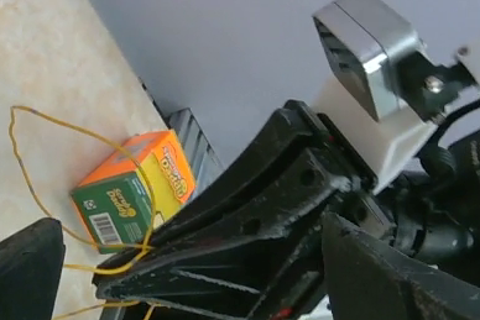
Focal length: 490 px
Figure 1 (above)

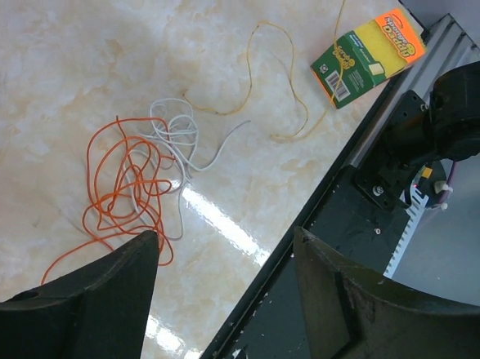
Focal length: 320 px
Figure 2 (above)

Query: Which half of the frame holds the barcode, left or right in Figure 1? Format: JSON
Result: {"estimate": "left"}
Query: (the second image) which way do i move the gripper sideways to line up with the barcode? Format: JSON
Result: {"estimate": "right"}
